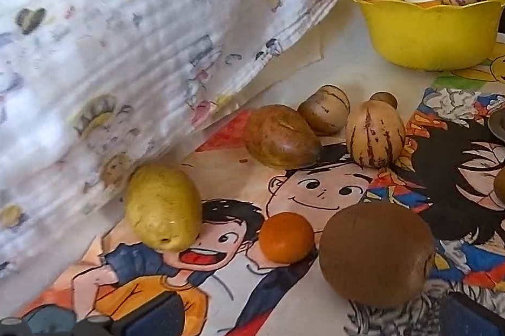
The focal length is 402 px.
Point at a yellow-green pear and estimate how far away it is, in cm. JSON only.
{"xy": [163, 207], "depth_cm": 23.8}
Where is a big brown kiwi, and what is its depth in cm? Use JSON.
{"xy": [376, 254], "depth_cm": 19.3}
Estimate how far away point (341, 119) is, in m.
0.36
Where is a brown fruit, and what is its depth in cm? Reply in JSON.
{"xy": [282, 137], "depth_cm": 30.9}
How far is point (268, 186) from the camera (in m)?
0.32
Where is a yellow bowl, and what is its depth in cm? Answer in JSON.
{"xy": [427, 31], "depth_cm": 41.8}
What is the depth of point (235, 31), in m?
0.32
